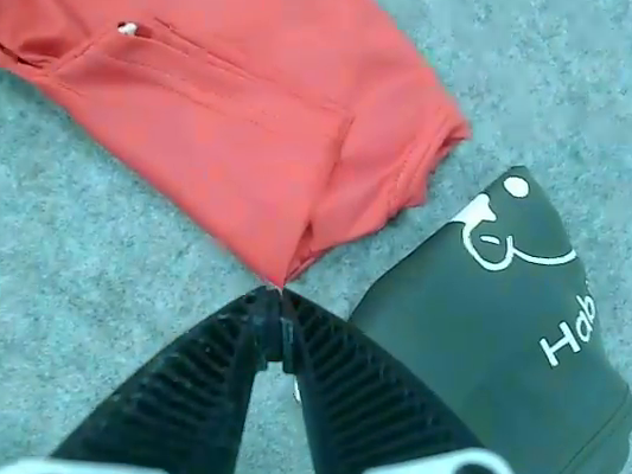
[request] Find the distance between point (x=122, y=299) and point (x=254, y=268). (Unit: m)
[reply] 0.067 m.
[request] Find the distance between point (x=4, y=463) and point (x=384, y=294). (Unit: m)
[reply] 0.209 m.
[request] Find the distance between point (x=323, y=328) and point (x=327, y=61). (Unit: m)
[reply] 0.172 m.
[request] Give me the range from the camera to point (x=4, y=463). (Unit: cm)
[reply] 27.2 cm.
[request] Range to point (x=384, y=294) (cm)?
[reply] 25.5 cm.
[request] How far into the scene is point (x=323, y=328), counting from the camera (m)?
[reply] 0.119 m.
